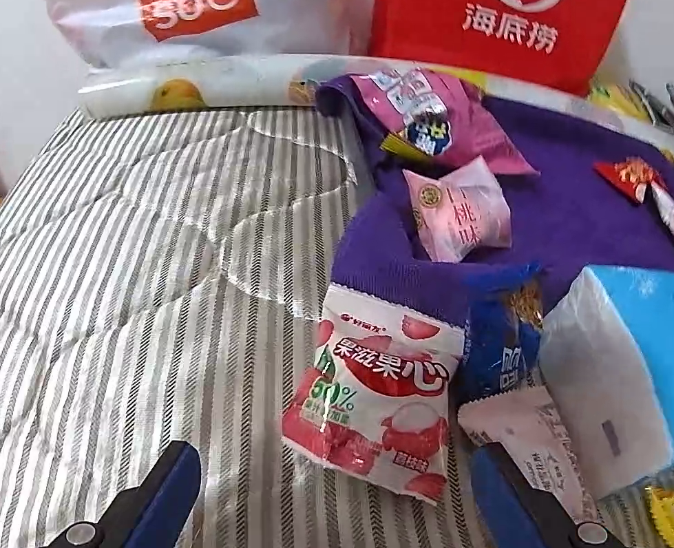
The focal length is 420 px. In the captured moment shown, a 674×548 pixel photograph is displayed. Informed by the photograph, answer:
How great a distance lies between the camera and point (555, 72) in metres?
0.354

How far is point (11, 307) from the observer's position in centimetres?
17.4

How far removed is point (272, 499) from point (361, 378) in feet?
0.176

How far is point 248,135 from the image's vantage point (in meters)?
0.293

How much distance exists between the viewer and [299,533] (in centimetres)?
12.3

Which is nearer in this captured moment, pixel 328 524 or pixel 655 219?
pixel 328 524

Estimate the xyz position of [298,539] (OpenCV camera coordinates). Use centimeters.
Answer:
(-1.3, 8.8, 12.1)

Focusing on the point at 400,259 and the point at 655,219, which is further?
the point at 655,219

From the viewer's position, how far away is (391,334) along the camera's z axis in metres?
0.166

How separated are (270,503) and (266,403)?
0.130 feet

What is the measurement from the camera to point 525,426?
143mm

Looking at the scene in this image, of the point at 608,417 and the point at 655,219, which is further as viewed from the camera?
the point at 655,219

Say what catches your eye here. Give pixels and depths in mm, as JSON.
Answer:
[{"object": "pale pink packet", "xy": [537, 443], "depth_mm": 136}, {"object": "dark blue snack", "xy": [506, 340], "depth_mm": 148}, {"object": "magenta bag", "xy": [434, 113], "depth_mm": 233}, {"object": "pink-and-white lychee jelly pack", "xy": [378, 381], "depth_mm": 144}, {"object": "pink peach snack", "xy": [458, 216], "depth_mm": 197}, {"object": "purple towel", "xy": [571, 202], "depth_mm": 276}]

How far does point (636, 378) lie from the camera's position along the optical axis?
11.9 cm

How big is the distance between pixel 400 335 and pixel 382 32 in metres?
0.327

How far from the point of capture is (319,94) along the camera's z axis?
0.288m

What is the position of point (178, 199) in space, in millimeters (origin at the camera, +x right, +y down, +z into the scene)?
(-94, -46, 238)

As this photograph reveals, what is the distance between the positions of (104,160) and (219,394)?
208 mm
